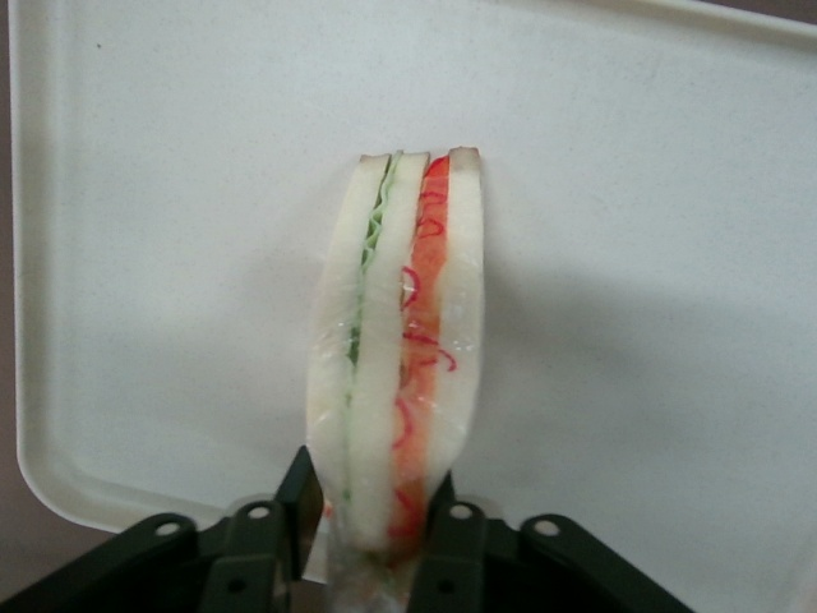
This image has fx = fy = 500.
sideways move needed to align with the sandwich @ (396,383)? Right: 0.8 centimeters.
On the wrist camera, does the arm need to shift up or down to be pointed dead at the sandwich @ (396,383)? Up.
